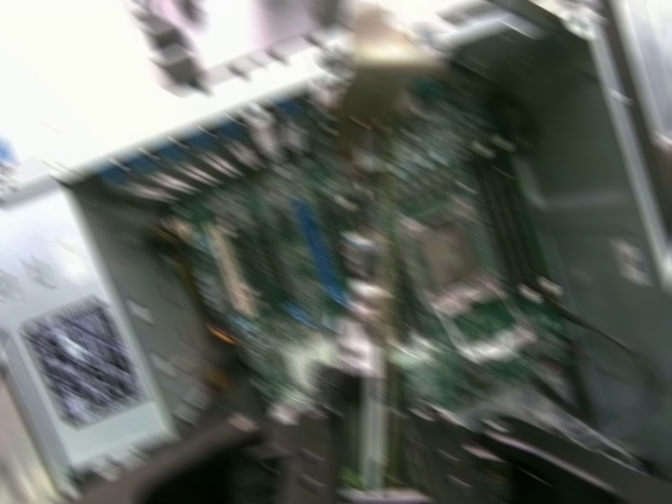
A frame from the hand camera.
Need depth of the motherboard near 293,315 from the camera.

~39.5 cm

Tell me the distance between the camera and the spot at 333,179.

~39.2 cm

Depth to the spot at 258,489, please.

~9.8 cm

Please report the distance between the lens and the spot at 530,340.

~40.9 cm

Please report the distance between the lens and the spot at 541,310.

~41.1 cm

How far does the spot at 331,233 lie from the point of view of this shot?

~39.2 cm

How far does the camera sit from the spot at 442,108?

~39.4 cm

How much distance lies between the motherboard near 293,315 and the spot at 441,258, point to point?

~15.2 cm

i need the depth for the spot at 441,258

~40.1 cm

